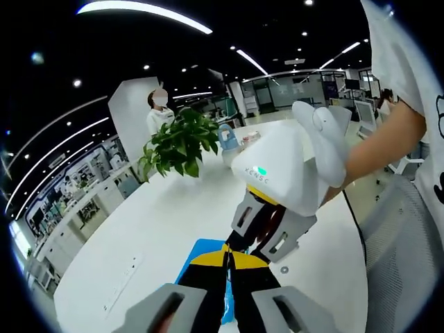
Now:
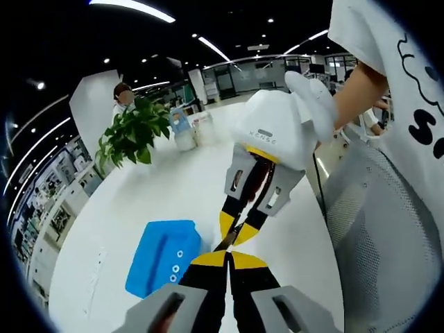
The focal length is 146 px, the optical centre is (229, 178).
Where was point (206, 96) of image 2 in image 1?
[245, 110]
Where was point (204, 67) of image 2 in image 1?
[243, 80]
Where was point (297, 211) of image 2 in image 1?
[339, 239]
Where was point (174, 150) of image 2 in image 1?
[220, 165]
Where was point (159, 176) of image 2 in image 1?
[204, 190]
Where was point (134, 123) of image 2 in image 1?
[184, 136]
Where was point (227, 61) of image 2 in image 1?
[265, 75]
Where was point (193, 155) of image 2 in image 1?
hidden
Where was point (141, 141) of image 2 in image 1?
[190, 153]
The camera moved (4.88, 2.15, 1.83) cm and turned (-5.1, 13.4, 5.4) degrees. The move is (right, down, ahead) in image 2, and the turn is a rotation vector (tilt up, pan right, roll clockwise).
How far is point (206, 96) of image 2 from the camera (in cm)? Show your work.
Same point in image 1: (245, 110)
Lens distortion: too large to triangulate
Depth ≈ 536.6 cm
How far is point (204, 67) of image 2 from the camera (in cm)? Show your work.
Same point in image 1: (243, 80)
Lens distortion: too large to triangulate
Depth ≈ 454.5 cm
